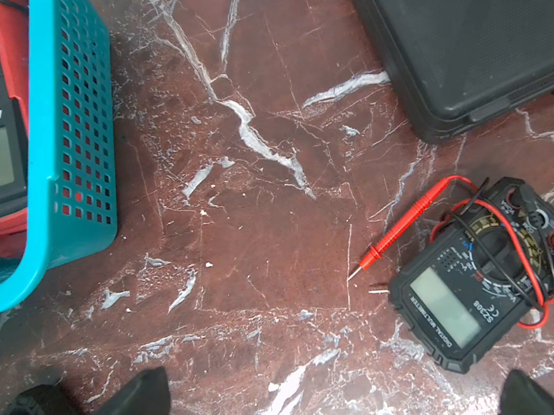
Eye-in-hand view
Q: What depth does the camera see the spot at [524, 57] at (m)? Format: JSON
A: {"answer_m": 0.188}
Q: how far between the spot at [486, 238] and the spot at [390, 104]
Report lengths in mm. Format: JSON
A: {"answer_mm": 123}
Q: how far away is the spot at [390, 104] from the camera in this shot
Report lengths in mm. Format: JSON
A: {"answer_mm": 269}
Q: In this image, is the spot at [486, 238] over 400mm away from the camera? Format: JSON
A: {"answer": false}
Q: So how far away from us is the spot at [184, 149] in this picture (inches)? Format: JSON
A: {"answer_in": 12.3}
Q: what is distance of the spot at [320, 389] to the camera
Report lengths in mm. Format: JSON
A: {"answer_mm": 261}
